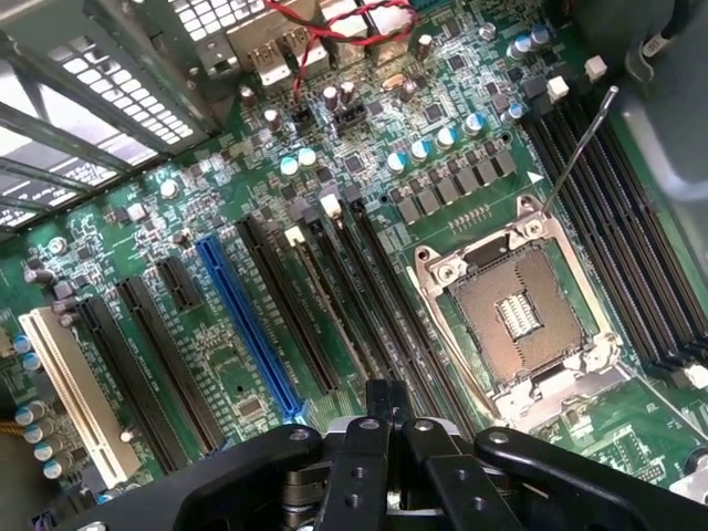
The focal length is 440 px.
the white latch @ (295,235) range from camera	18.7 cm
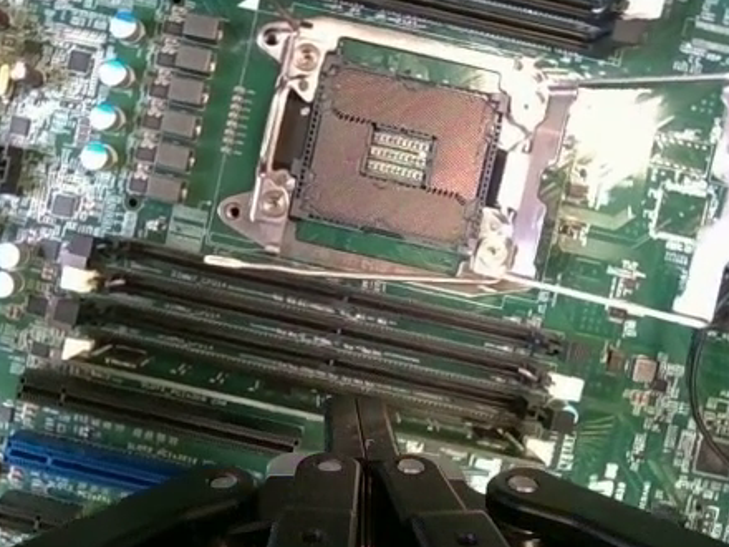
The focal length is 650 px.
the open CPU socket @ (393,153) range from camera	20.5 cm
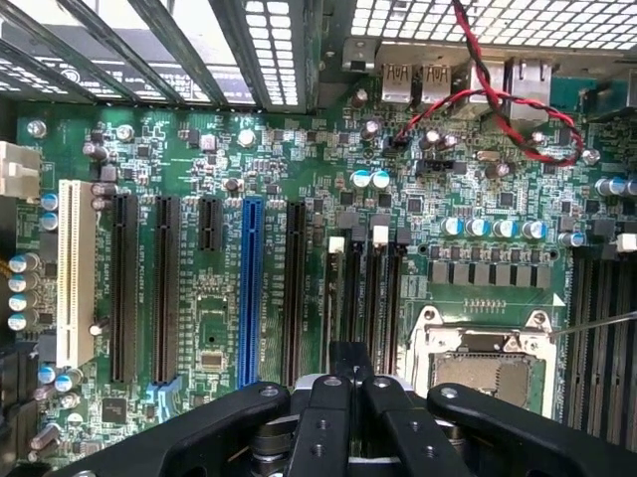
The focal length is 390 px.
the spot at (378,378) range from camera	11.9 cm
